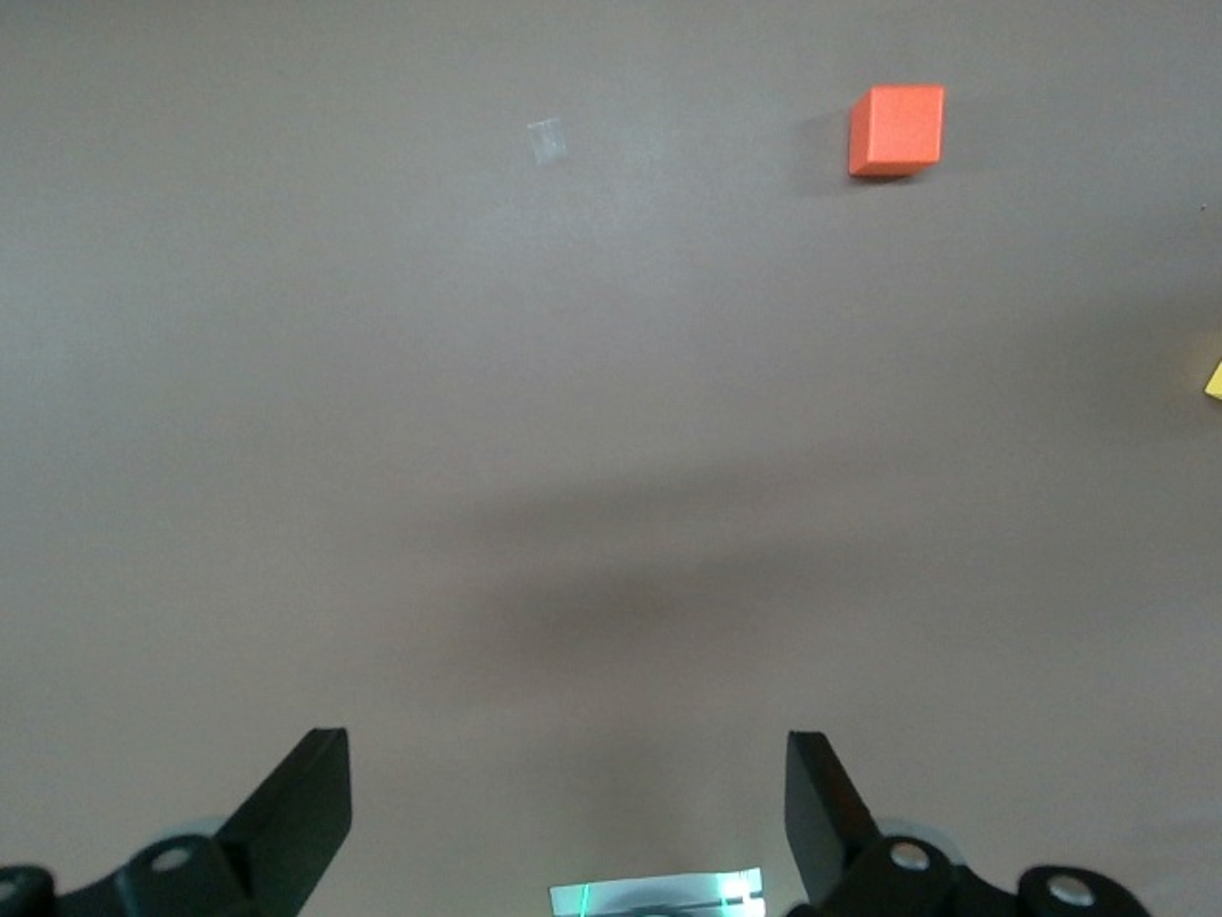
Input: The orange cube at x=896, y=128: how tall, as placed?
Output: approx. 5.0cm
